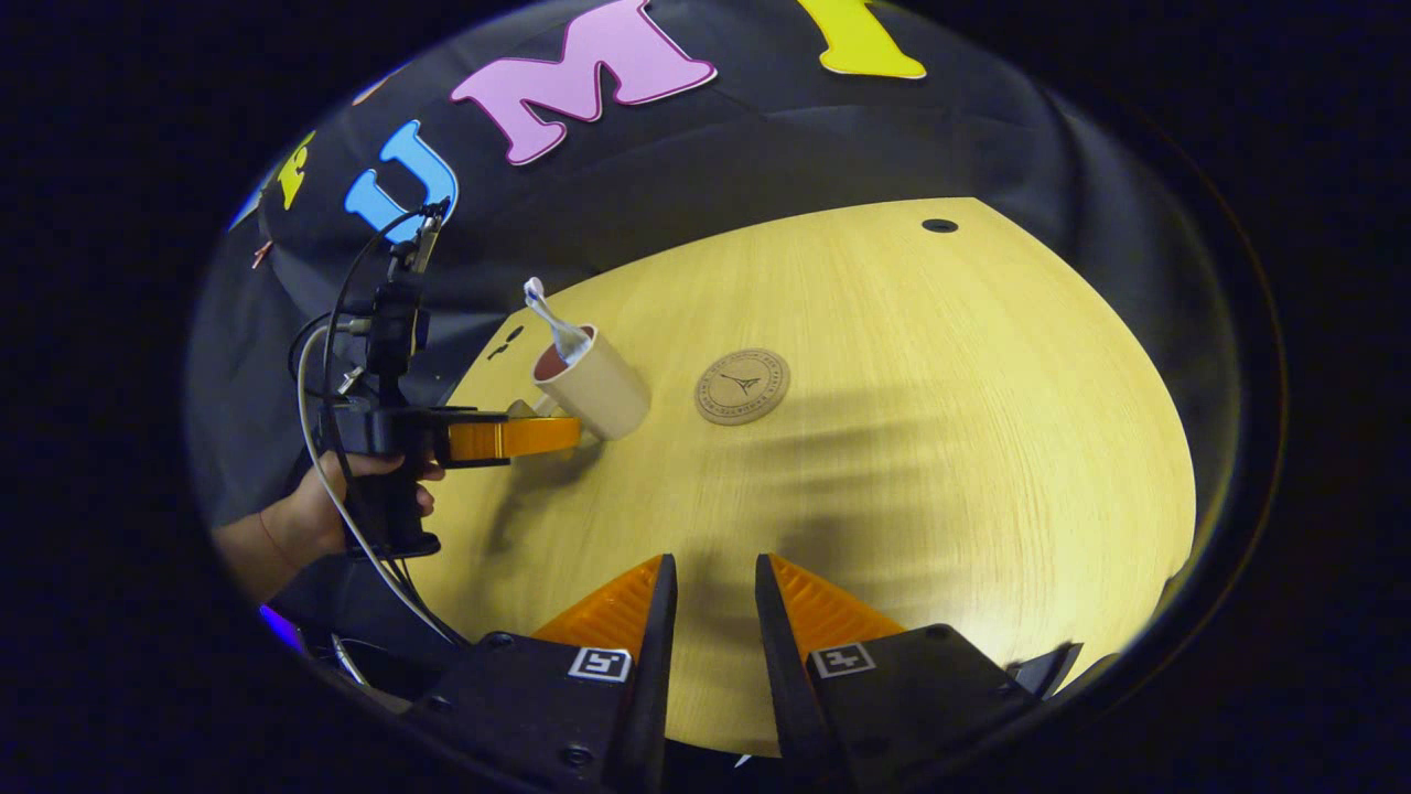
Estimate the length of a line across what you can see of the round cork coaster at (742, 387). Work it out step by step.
Physical size ~ 8.9 cm
Opposite edges: (698, 409), (786, 364)
Apparent size = sqrt((786 - 698)**2 + (409 - 364)**2) = 99 px
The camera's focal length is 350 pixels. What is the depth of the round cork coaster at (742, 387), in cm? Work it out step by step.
Depth = focal length * physical size / apparent size = 350 * 8.9 / 99 = 31.5 cm
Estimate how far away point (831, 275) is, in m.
0.362
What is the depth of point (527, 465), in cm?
36.6
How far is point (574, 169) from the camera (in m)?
0.422
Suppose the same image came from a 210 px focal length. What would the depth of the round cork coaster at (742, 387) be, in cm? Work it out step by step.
Depth = focal length * physical size / apparent size = 210 * 8.9 / 99 = 18.9 cm
